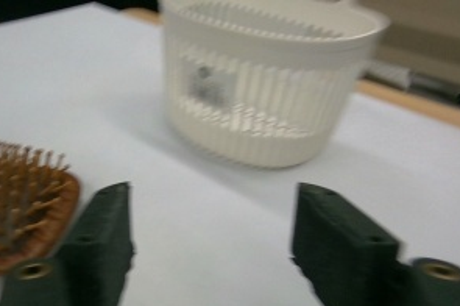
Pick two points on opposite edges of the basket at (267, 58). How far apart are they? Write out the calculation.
Real size: about 13.3 cm
Opposite edges: (167, 83), (353, 83)
Size in pixels = 353 - 167 = 186 px
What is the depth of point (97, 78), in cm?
36.8
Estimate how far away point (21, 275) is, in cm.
6.7
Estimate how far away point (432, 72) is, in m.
1.171
